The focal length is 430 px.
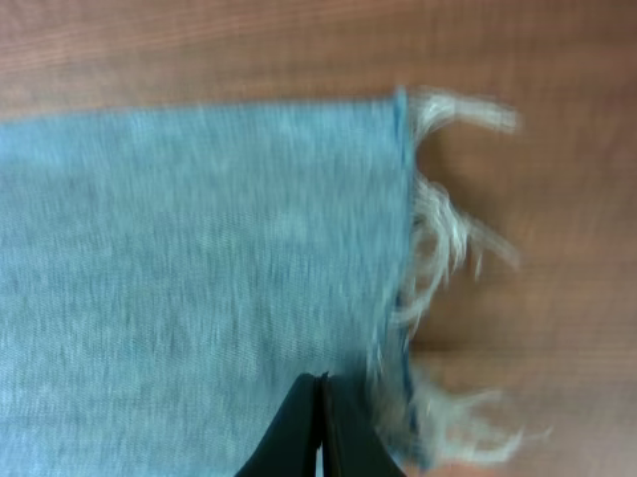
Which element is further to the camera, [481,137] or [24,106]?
[24,106]

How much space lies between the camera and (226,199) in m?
0.135

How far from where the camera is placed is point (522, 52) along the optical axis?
114 millimetres

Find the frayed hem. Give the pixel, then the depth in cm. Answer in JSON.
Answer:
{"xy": [450, 239], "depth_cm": 12.0}

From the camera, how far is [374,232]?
0.408 feet

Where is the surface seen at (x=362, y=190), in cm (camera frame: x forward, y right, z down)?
(12.5, 1.3, -1.4)

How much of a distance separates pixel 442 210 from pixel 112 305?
0.368 ft

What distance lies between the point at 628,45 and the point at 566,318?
0.072 meters

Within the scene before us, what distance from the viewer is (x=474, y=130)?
118 mm

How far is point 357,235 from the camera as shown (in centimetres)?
12.6

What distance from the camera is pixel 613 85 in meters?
0.110

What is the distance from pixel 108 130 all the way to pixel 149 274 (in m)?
0.050

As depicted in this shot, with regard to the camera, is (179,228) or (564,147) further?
(179,228)

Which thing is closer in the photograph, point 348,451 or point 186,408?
point 348,451

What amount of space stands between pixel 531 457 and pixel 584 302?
0.046 m

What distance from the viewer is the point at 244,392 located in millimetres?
136

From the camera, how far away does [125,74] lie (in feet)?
0.462

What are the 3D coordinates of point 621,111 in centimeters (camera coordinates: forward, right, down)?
(10.9, 7.8, -3.3)
